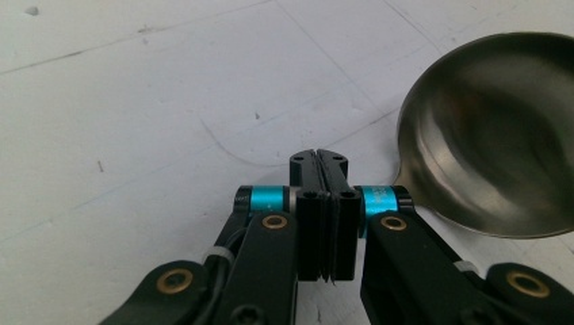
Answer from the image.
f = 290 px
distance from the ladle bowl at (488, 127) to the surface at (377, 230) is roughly 5.6 centimetres
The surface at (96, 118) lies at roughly 12.0 centimetres from the camera.
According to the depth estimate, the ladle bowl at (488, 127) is 9.0 centimetres from the camera.
